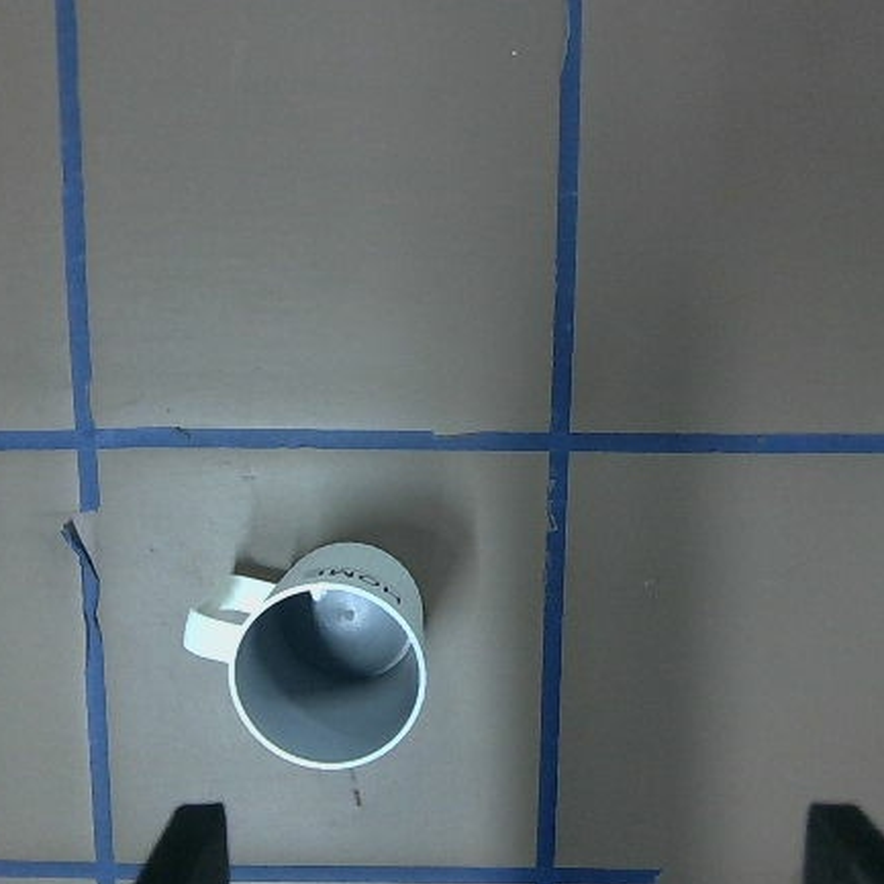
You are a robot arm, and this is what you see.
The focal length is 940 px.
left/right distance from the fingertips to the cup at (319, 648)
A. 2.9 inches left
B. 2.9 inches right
A
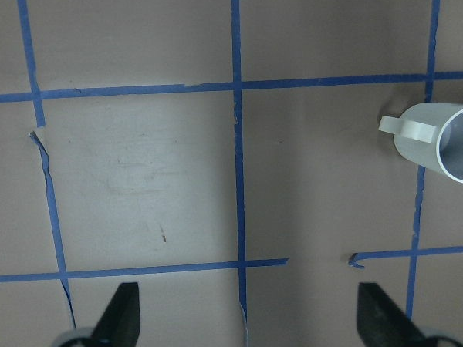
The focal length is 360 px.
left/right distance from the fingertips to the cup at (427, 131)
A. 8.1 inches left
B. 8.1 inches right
B
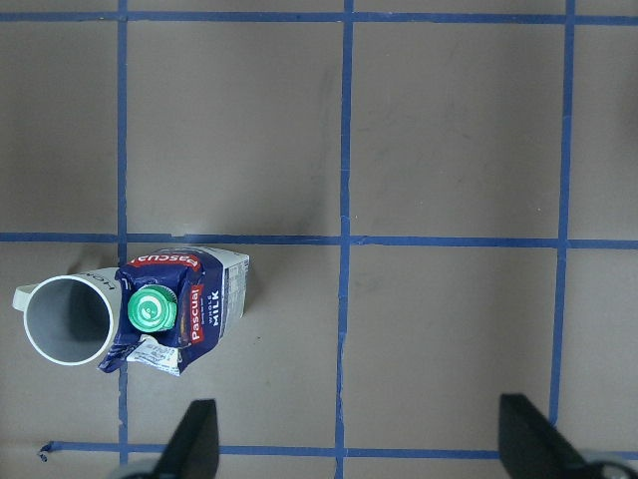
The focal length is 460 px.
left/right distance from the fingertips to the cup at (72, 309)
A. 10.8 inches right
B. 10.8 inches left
B
